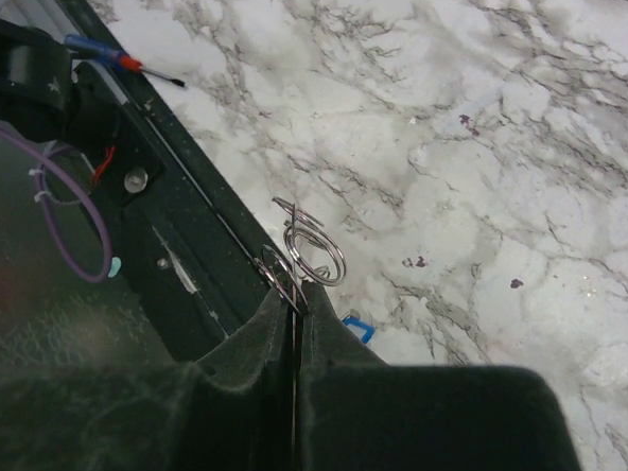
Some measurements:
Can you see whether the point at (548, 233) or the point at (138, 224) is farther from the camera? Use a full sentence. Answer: In this photo, of the point at (548, 233) and the point at (138, 224), the more distant one is the point at (138, 224).
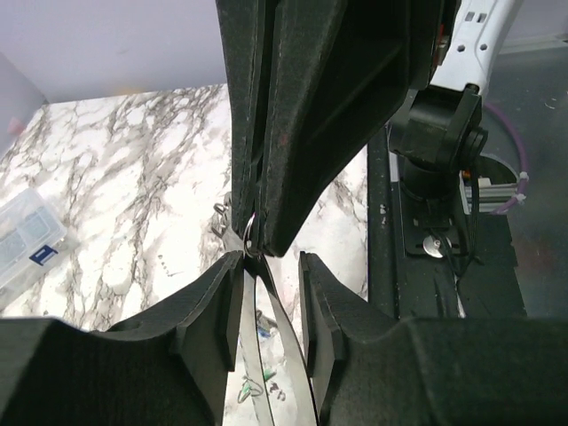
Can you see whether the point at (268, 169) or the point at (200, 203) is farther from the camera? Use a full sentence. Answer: In this photo, of the point at (268, 169) and the point at (200, 203), the more distant one is the point at (200, 203).
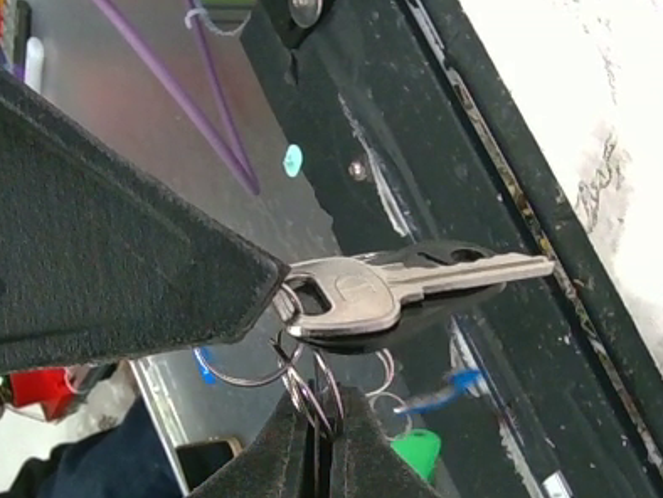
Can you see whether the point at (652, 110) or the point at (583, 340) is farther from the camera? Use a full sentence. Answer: In this photo, of the point at (652, 110) and the point at (583, 340), the more distant one is the point at (583, 340).
